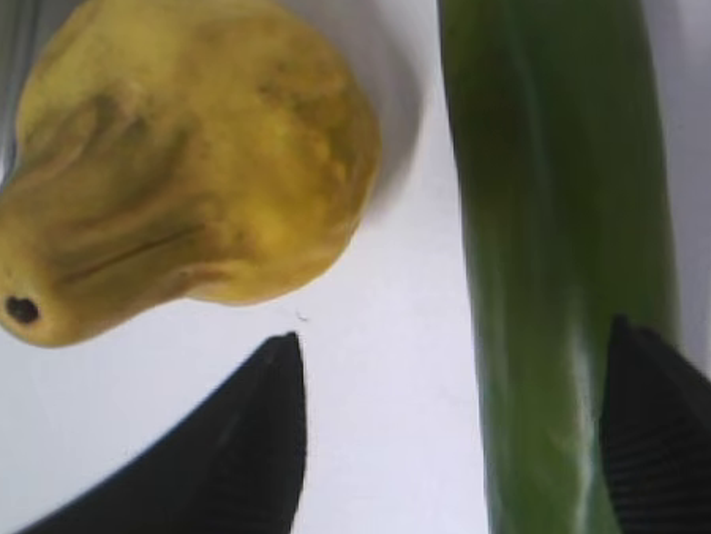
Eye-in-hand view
(1) Move the end effector until it points at the pear @ column 190, row 157 — how far in each direction, sideways and vertical? Answer in a sentence.
Solution: Translate 1.8 inches to the left and 1.0 inches up.
(2) Move the end effector until it points at the cucumber @ column 553, row 101 — how far in each direction, sideways and vertical? Answer in a sentence.
Solution: Translate 0.7 inches to the right and 1.3 inches up.
(3) What's the along-axis gap between the gripper tips and the cucumber @ column 553, row 101? Tell me briefly.
Solution: Roughly 1.4 inches ahead of the tips.
